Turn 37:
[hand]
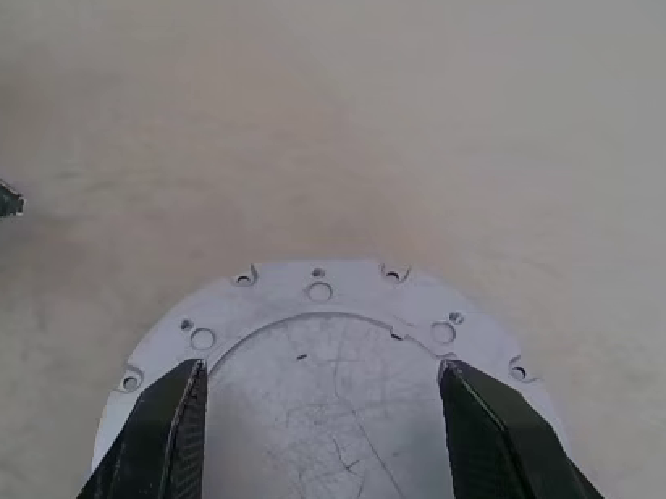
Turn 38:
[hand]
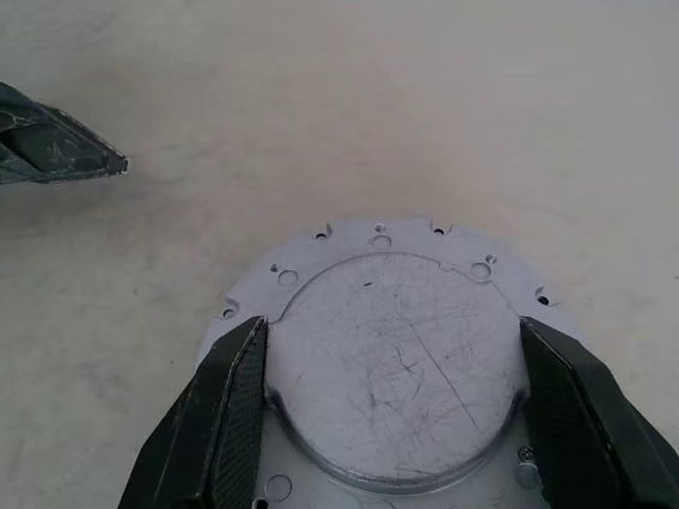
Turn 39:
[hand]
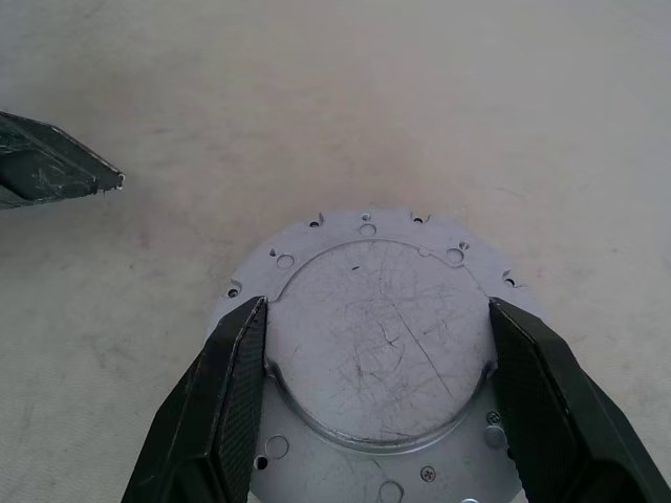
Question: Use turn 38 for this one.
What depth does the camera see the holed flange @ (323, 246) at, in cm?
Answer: ~11.9 cm

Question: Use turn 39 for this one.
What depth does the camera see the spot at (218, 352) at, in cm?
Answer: ~7.9 cm

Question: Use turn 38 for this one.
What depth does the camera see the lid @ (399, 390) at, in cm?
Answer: ~9.3 cm

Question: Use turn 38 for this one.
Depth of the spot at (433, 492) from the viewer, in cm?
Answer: ~8.3 cm

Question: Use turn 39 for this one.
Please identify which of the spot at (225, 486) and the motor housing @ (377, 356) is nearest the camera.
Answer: the spot at (225, 486)

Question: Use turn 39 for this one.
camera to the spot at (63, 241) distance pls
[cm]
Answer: ~14.1 cm

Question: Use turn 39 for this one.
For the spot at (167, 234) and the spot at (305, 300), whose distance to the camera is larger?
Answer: the spot at (167, 234)

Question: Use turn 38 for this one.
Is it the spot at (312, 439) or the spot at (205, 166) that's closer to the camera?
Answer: the spot at (312, 439)

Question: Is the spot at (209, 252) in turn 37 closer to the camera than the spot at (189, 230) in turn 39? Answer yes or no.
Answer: no

